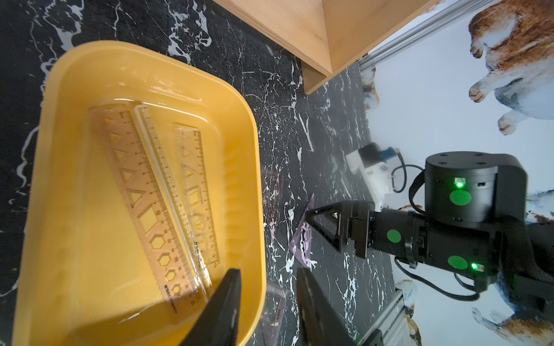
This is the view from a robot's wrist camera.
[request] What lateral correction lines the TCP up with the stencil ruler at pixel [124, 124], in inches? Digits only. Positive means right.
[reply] -5.7
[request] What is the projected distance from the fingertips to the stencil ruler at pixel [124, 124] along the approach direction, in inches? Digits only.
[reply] 5.0
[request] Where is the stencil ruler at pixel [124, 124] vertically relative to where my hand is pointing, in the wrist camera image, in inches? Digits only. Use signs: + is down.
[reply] -1.5
